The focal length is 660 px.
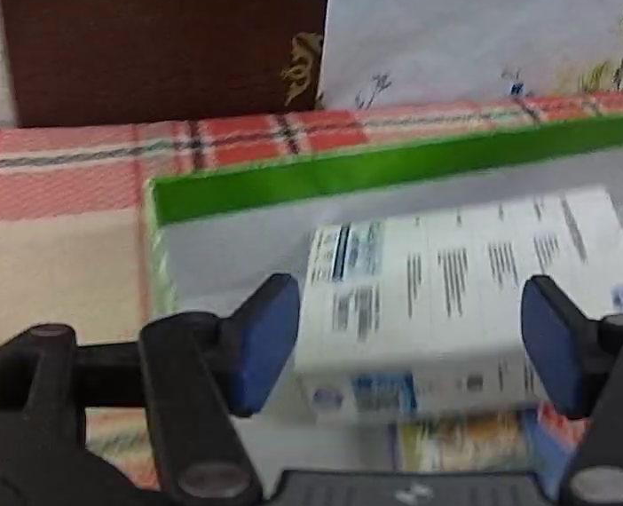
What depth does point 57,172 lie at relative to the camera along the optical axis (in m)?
0.312

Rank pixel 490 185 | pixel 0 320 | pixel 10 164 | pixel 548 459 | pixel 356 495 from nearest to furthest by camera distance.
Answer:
pixel 356 495 < pixel 548 459 < pixel 0 320 < pixel 490 185 < pixel 10 164

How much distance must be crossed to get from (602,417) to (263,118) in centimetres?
30.8

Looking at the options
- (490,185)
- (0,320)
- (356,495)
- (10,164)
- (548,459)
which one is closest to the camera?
(356,495)

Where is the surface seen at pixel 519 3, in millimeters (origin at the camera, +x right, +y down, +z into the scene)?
(118, -141, 345)

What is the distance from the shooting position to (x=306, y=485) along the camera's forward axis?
2.58 inches

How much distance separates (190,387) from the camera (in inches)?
3.26

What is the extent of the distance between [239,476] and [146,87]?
0.298m

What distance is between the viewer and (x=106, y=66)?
0.319 metres

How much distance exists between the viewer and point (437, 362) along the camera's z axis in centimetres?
19.5

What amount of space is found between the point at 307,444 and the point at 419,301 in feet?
0.221

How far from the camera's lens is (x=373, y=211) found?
260mm

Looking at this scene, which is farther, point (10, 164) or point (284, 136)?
point (284, 136)

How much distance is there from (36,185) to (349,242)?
162mm

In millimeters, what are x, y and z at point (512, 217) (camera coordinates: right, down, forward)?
(72, -12, 230)

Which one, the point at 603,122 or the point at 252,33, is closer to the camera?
the point at 603,122

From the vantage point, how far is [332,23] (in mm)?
328

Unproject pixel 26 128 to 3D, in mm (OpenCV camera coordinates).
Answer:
(-158, -62, 335)

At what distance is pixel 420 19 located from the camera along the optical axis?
13.30 inches

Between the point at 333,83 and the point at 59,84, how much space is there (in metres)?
0.150

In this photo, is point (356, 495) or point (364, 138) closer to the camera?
point (356, 495)

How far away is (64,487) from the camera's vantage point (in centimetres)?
6.4

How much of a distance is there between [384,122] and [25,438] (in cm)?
32.4
